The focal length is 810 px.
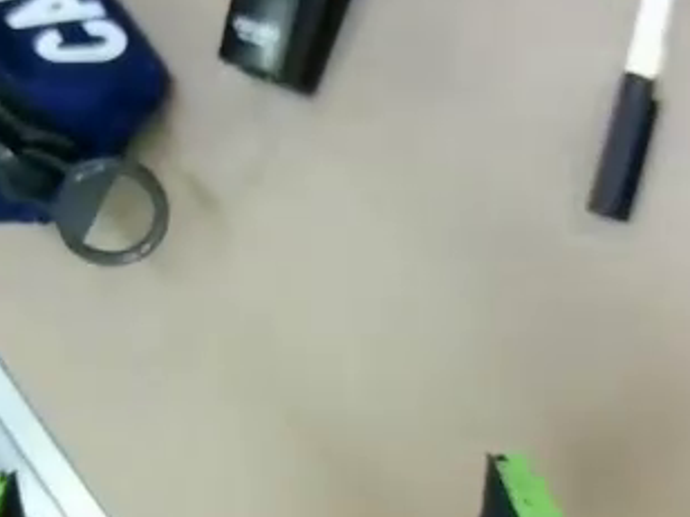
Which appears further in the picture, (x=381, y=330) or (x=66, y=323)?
(x=66, y=323)

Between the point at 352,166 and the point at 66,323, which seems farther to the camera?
the point at 66,323

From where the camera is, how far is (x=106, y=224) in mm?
332

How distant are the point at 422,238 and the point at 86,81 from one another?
5.35 inches

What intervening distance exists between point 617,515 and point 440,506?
0.226 ft

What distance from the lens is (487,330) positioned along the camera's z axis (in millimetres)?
297

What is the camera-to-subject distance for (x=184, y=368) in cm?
32.7

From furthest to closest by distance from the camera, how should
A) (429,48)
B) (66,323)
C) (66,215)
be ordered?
(66,323), (429,48), (66,215)

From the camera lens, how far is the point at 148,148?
0.32m

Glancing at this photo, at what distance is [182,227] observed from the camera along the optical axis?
32.4 centimetres

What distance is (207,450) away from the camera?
1.071 ft

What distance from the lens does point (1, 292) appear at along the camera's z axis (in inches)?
13.63

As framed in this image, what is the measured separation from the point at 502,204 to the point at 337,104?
0.237 ft

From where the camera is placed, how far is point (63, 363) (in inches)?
13.38

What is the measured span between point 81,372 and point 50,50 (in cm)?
14.0

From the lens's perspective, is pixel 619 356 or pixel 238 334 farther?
pixel 238 334

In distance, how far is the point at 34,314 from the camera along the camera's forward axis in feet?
1.12

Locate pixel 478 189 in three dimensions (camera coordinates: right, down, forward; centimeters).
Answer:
(4.9, -2.5, 29.5)

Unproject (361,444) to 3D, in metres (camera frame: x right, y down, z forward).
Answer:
(0.008, 0.072, 0.311)

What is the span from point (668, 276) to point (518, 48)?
0.10 meters

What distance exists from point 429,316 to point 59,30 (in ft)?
0.58

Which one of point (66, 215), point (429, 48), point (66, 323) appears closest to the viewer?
point (66, 215)

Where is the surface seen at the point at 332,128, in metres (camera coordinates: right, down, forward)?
(-0.004, -0.049, 0.306)
